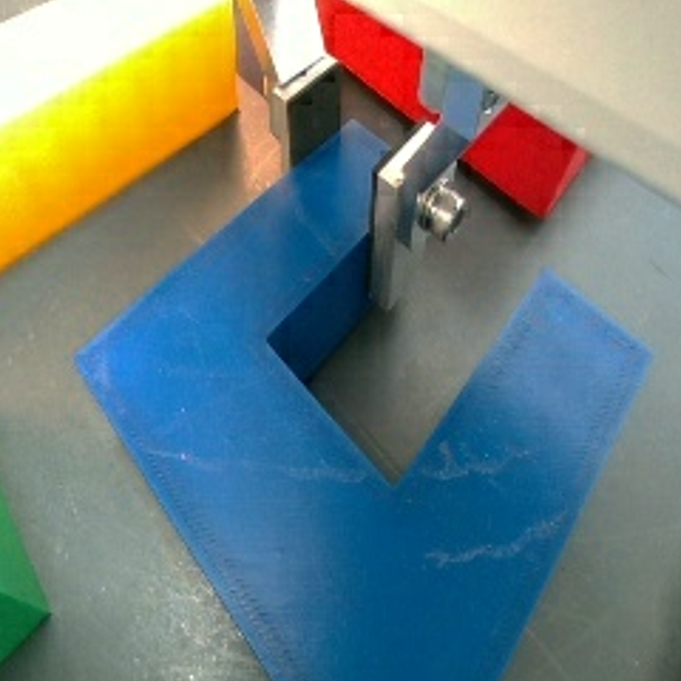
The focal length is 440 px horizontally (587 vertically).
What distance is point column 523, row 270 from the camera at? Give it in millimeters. About 167 millimeters.
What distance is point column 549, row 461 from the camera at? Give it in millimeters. About 104 millimeters.
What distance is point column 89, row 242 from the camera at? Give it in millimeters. About 154 millimeters.
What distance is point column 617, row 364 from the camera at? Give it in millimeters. About 119 millimeters.
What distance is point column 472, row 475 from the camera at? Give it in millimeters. About 104 millimeters.
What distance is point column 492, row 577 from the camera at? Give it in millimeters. About 94 millimeters.
